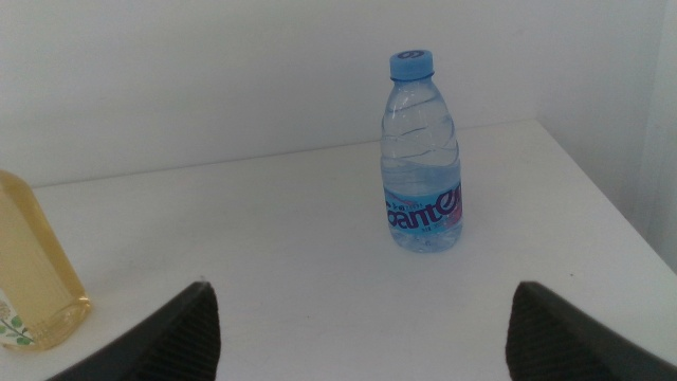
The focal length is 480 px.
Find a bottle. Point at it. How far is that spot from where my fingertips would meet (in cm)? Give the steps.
Where the fingertips would meet: at (361, 322), depth ≈ 11.9 cm
Bottle: at (419, 144), depth ≈ 36.7 cm
Ahead = object depth − fingertip depth = 36.7 − 11.9 = 24.8 cm
Right of the fingertips ≈ 6.0 cm
Down from the fingertips ≈ -6.9 cm
Straight-line distance = √(ahead² + right² + down²) = √(24.8² + 6.0² + (-6.9)²) = 26.4 cm
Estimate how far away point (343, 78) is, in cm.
59.6
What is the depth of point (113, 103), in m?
0.621
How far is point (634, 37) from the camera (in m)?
0.554
